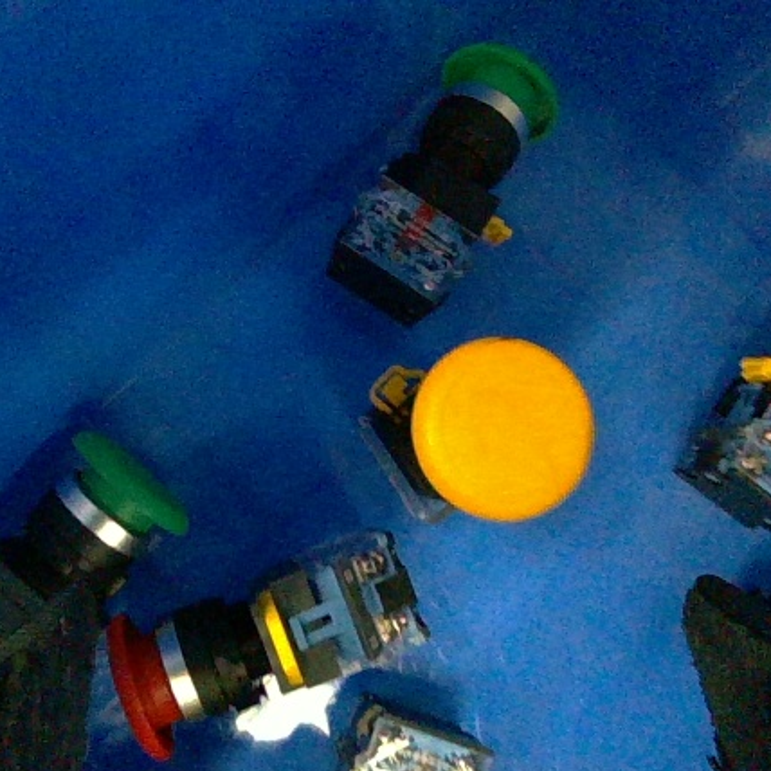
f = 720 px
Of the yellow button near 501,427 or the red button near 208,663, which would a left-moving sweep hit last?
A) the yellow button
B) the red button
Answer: B) the red button
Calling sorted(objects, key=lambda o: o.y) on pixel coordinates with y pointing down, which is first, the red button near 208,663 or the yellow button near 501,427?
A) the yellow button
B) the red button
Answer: A) the yellow button
